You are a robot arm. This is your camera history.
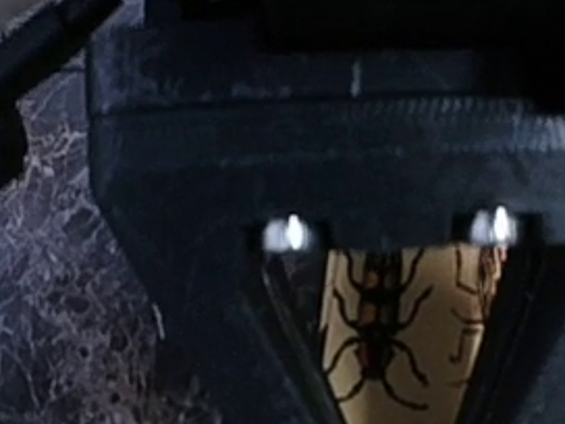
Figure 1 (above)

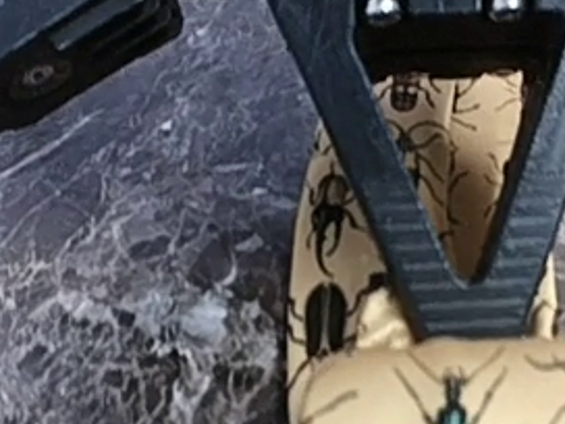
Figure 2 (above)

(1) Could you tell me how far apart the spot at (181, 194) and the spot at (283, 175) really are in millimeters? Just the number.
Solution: 27
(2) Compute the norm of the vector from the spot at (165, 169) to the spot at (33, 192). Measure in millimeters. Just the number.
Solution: 38
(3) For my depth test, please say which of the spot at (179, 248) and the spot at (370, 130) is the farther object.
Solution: spot at (179, 248)
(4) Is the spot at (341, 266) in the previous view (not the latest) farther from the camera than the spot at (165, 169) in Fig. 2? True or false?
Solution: False
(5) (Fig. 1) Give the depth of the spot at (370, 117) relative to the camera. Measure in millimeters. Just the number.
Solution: 67
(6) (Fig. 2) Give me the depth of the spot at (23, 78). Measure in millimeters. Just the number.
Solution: 141
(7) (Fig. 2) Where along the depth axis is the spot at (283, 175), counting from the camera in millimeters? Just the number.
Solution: 187
